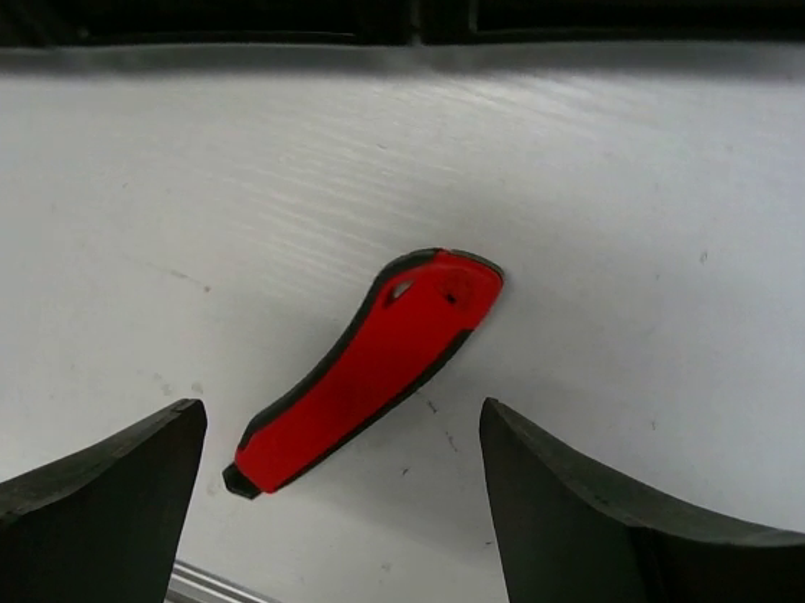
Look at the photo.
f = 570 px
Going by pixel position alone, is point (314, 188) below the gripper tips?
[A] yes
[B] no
B
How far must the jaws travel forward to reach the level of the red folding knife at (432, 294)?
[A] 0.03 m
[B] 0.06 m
B
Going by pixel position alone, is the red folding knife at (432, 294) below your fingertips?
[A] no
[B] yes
A
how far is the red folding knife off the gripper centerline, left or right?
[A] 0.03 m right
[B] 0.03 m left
A
